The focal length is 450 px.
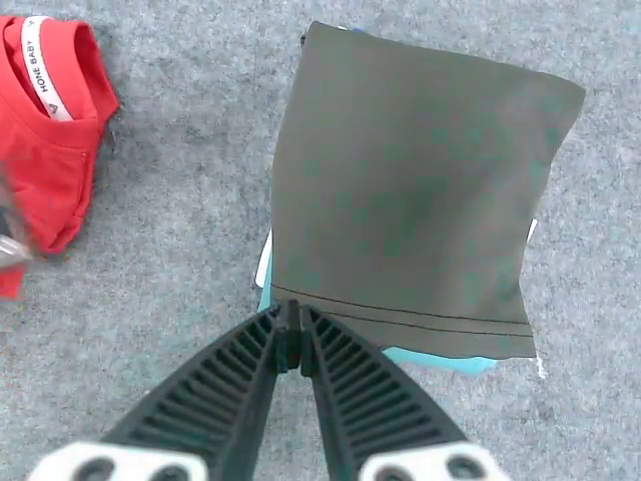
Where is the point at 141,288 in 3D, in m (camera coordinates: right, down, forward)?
(-0.115, 0.029, 0.276)

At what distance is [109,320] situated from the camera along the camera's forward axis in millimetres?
271

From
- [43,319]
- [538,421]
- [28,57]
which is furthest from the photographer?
[538,421]

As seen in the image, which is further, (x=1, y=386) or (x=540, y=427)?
(x=540, y=427)

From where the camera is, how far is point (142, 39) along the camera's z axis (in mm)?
283

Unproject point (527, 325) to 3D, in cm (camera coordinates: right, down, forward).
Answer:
(10.4, 4.5, 24.0)

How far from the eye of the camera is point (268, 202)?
0.297m

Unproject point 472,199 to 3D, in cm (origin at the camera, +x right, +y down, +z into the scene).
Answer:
(7.7, -2.2, 24.5)

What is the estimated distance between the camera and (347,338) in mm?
117

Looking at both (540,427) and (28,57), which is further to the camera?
(540,427)

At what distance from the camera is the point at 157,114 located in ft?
0.927

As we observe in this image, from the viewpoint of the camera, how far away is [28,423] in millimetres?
258

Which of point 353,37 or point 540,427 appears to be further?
point 540,427

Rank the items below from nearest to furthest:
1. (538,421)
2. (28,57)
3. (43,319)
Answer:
(28,57) < (43,319) < (538,421)

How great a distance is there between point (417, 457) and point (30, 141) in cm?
25.5

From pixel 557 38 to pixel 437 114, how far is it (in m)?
0.185

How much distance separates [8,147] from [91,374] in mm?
134

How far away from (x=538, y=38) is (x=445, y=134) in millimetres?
175

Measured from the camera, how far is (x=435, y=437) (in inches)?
3.32

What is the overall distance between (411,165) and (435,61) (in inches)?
2.39

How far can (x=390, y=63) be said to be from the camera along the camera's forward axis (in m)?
0.250

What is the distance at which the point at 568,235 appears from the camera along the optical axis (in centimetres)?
35.0

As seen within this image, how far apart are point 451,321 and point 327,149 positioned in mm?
112
